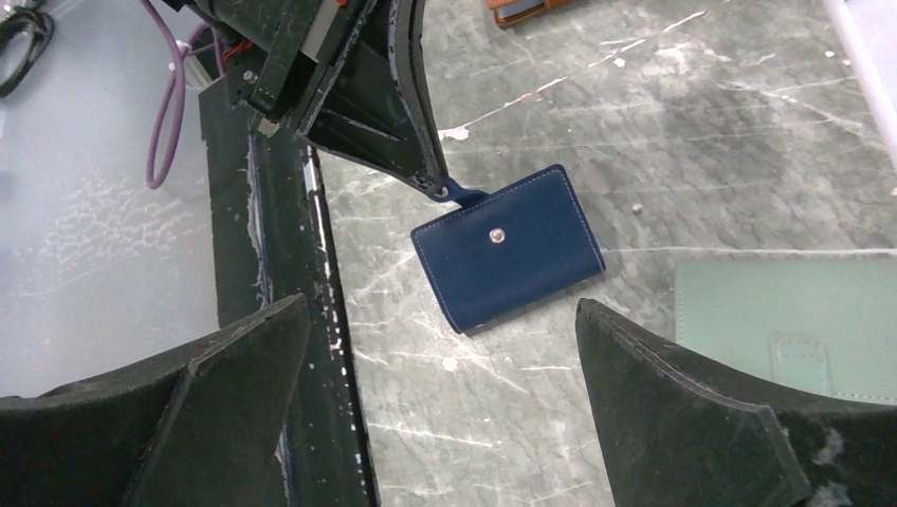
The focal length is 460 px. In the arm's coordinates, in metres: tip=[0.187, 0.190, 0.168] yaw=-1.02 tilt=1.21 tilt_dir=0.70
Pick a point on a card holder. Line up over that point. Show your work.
Card holder: at (509, 248)
Spot straight below the gripper: (545, 353)
Gap right in the picture: about -0.013 m
Gap up in the picture: about 0.062 m
Picture right, in the arm's axes = (cos(yaw), sin(yaw)) = (cos(-1.02), sin(-1.02)) = (0.523, -0.852)
Picture up, in the arm's axes = (-sin(yaw), cos(yaw)) = (0.852, 0.523)
Move = gap right * picture right + gap up * picture up = -0.013 * (0.523, -0.852) + 0.062 * (0.852, 0.523) = (0.046, 0.044) m
Goal = tip + move = (0.187, 0.190) + (0.046, 0.044) = (0.233, 0.234) m
Length of the move = sqrt(0.046^2 + 0.044^2) = 0.064 m
Lined up before moving (within 0.02 m)? 0.064 >= 0.02, so no
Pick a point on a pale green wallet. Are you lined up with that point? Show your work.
Pale green wallet: at (792, 319)
Spot straight below the gripper: (545, 353)
Gap right in the picture: about 0.129 m
Gap up in the picture: about 0.009 m
Picture right, in the arm's axes = (cos(yaw), sin(yaw)) = (cos(-1.02), sin(-1.02)) = (0.523, -0.852)
Picture up, in the arm's axes = (-sin(yaw), cos(yaw)) = (0.852, 0.523)
Move = gap right * picture right + gap up * picture up = 0.129 * (0.523, -0.852) + 0.009 * (0.852, 0.523) = (0.075, -0.105) m
Goal = tip + move = (0.187, 0.190) + (0.075, -0.105) = (0.262, 0.085) m
Length of the move = sqrt(0.075^2 + (-0.105)^2) = 0.129 m
Lined up (within 0.02 m)? 0.129 >= 0.02, so no
